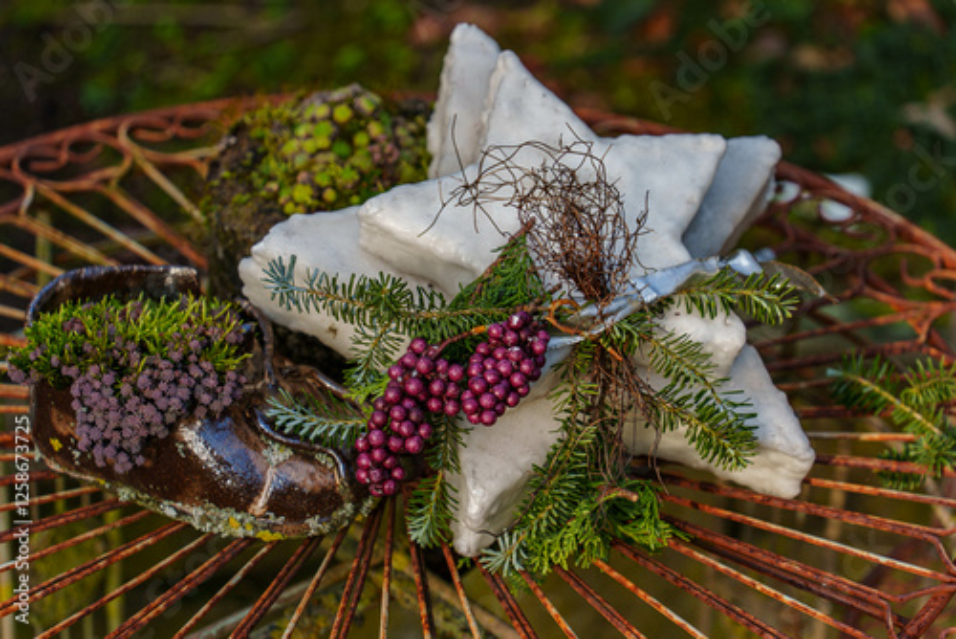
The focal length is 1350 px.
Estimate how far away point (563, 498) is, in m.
0.674
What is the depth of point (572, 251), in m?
0.681
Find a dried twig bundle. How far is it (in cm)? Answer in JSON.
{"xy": [561, 211], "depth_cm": 69.0}
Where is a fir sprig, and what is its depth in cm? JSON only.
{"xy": [580, 484], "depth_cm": 67.8}
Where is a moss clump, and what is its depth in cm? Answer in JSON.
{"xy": [306, 167], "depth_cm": 81.5}
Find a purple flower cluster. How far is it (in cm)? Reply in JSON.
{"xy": [140, 379], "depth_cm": 66.1}
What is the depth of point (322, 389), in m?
0.711
